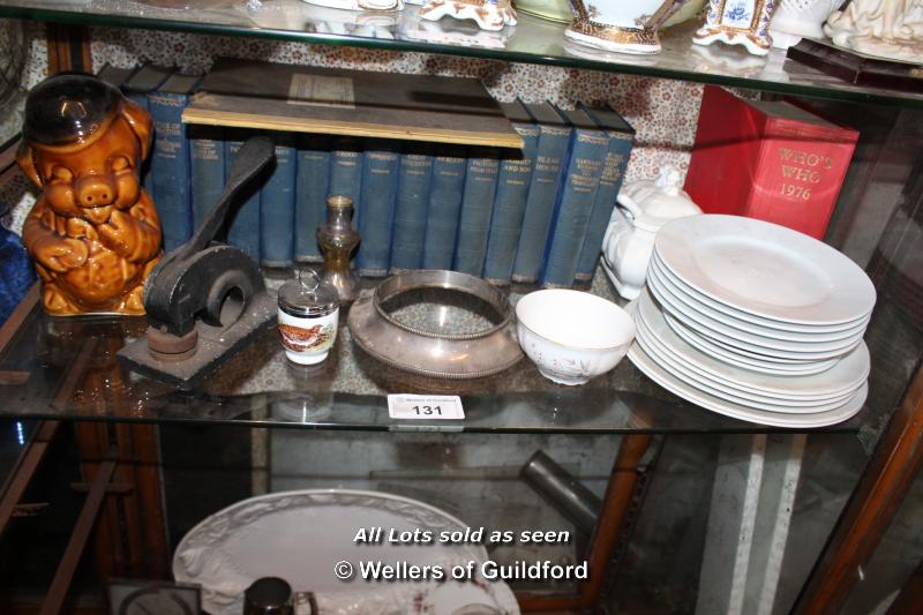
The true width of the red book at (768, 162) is 158 millimetres.
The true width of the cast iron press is 123 millimetres.
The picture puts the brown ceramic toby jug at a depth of 1073 millimetres.
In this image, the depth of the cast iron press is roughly 1109 millimetres.
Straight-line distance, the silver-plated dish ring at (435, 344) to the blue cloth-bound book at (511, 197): 208 millimetres.
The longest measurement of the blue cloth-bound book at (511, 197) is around 195 millimetres.
